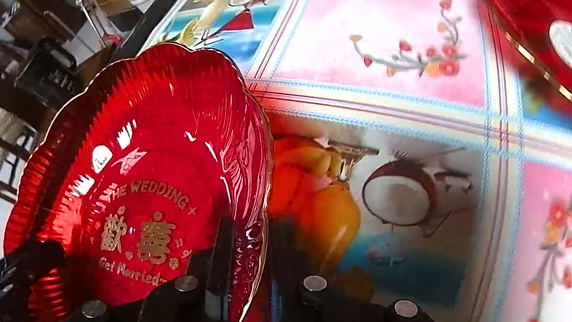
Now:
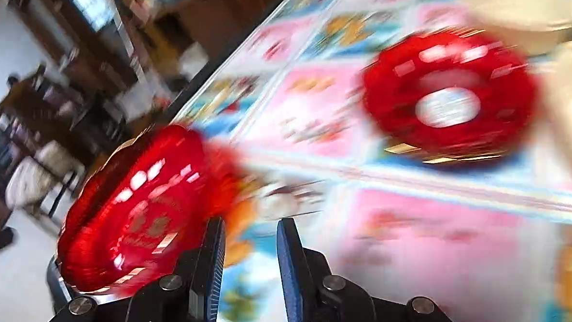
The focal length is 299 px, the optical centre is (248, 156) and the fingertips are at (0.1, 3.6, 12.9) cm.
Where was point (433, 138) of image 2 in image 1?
out of view
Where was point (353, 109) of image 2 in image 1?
[457, 28]
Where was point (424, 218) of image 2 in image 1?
out of view
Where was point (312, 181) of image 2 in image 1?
[444, 150]
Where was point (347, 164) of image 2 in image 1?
[492, 119]
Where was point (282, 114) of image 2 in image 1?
[341, 28]
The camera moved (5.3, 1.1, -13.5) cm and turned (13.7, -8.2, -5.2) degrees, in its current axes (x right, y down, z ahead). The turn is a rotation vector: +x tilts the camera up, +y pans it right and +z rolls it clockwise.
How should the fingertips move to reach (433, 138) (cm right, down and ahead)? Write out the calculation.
Match in image 1: out of view, so can't triangulate
Estimated depth ~ 19.3 cm
Right of the camera ~ 13.9 cm
Down from the camera ~ -1.3 cm
From the fingertips = (right, down, depth) - fingertips = (13.9, -1.3, 19.3) - (0.1, 3.6, 12.9) = (13.8, -4.9, 6.4) cm
Is that point where the fingertips would close? no
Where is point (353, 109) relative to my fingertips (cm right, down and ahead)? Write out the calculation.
Match in image 1: (457, 28)
Lens distortion: too large to triangulate
Estimated depth ~ 26.0 cm
Right of the camera ~ 9.6 cm
Down from the camera ~ -4.3 cm
From the fingertips = (right, down, depth) - fingertips = (9.6, -4.3, 26.0) - (0.1, 3.6, 12.9) = (9.5, -7.9, 13.1) cm
Is that point where the fingertips would close? no
